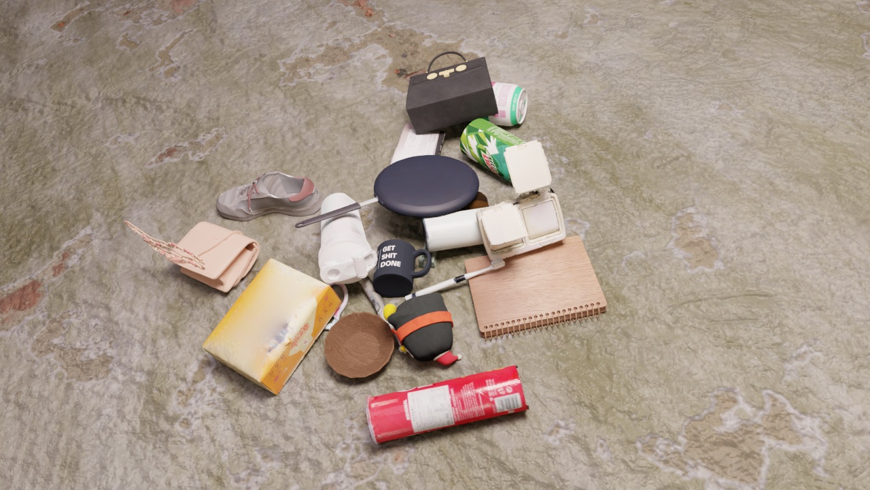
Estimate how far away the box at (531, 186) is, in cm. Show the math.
Endpoints: (507, 147), (537, 249)
Actual span ≈ 17.4 cm
Span in pixels = sqrt((537 - 507)^2 + (249 - 147)^2) = 106 px
Focal length ≈ 620 px
Depth = focal length * actual span / span in pixels = 620 * 17.4 / 106 = 101.8 cm
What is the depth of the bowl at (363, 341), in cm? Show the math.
Endpoints: (324, 345), (395, 345)
Actual span ≈ 11.8 cm
Span in pixels = 395 - 324 = 71 px
Depth = focal length * actual span / span in pixels = 620 * 11.8 / 71 = 103.0 cm
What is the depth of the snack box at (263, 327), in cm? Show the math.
Endpoints: (308, 275), (239, 373)
Actual span ≈ 20.5 cm
Span in pixels = sqrt((308 - 239)^2 + (373 - 275)^2) = 120 px
Depth = focal length * actual span / span in pixels = 620 * 20.5 / 120 = 105.9 cm
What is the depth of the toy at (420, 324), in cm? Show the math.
Endpoints: (427, 294), (446, 365)
Actual span ≈ 12.0 cm
Span in pixels = sqrt((446 - 427)^2 + (365 - 294)^2) = 73 px
Depth = focal length * actual span / span in pixels = 620 * 12.0 / 73 = 101.9 cm
